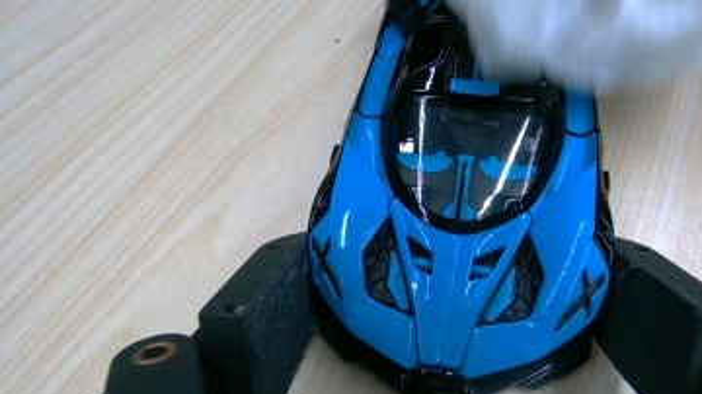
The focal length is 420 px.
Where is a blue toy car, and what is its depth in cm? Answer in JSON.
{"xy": [461, 238], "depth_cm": 8.3}
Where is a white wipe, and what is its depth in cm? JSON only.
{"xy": [597, 43], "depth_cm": 9.0}
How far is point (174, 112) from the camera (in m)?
0.148
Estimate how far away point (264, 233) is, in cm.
12.3
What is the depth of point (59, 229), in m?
0.127
